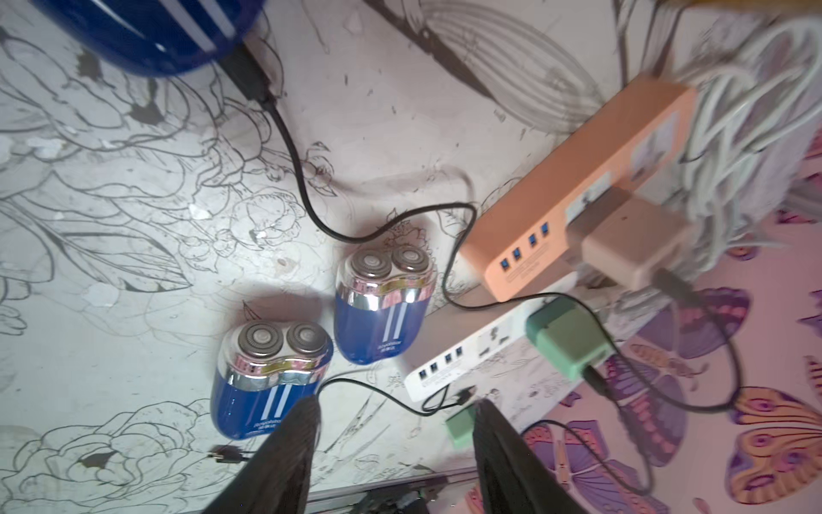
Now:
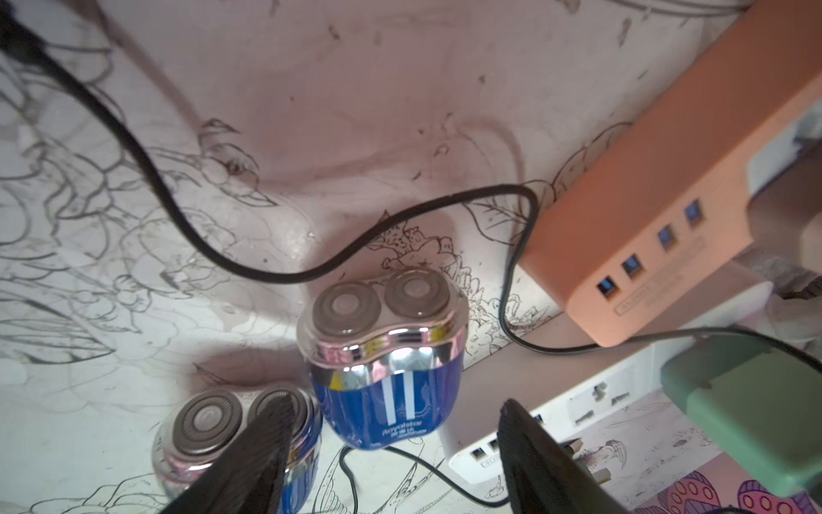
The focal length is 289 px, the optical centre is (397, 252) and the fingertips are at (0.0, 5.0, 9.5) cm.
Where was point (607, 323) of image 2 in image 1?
[502, 286]
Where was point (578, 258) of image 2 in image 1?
[492, 245]
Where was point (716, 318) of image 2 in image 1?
[553, 289]
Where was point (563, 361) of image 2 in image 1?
[475, 314]
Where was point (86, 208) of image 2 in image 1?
[223, 181]
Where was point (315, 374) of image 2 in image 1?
[348, 300]
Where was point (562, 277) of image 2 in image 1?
[483, 256]
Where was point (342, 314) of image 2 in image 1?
[370, 265]
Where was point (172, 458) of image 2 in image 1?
[241, 357]
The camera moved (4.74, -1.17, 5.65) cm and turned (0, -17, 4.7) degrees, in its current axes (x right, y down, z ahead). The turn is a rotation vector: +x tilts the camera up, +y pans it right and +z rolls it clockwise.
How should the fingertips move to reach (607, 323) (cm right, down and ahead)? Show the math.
In image 1: (502, 286)
Lens distortion: small
Corrected for the turn = (502, 286) rotated by (0, 17, -4.7) degrees = (618, 278)
Parallax in y = 278 − 323 = -45 px
Pixels from centre = 278 − 252 = 26 px
Depth = (focal length × move down − pixels from centre × move ahead) / parallax = (289 × (-1.17) − 26 × 5.65) / (-45) = (-338.13 − 146.9) / (-45) = -485.03 / (-45) = 10.8 cm
Right of the camera ≈ 7.9 cm
Down from the camera ≈ 2.5 cm
Offset = (right, down, depth) − fingertips = (7.9, 2.5, 10.8) − (0.0, 5.0, 9.5) = (7.9, -2.5, 1.3) cm
If I closed now, would that point be between the fingertips? no
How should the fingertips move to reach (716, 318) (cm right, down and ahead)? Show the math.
In image 1: (553, 289)
Lens distortion: small
Corrected for the turn = (553, 289) rotated by (0, 17, -4.7) degrees = (693, 278)
Parallax in y = 278 − 318 = -40 px
Pixels from centre = 278 − 252 = 26 px
Depth = (focal length × move down − pixels from centre × move ahead) / parallax = (289 × (-1.17) − 26 × 5.65) / (-40) = (-338.13 − 146.9) / (-40) = -485.03 / (-40) = 12.1 cm
Right of the camera ≈ 13.4 cm
Down from the camera ≈ 2.6 cm
Offset = (right, down, depth) − fingertips = (13.4, 2.6, 12.1) − (0.0, 5.0, 9.5) = (13.4, -2.4, 2.6) cm
If I closed now, would that point be between the fingertips? no
